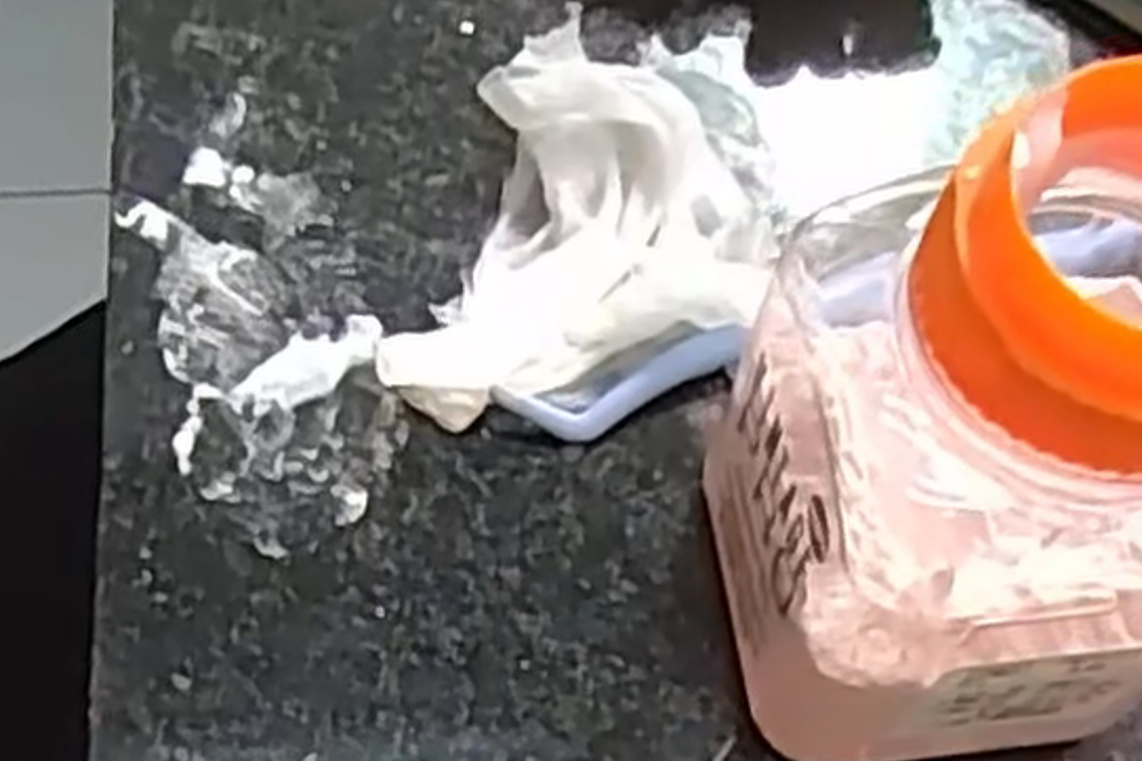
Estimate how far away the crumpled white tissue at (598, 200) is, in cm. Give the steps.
Opposite edges: (378, 379), (773, 232)
Actual size ≈ 5.0 cm
Size in pixels = √((773 − 378)² + (379 − 232)²) = 421 px
Focal length ≈ 1470 px
Depth = focal length × actual size / size in pixels = 1470 × 5.0 / 421 = 17.5 cm
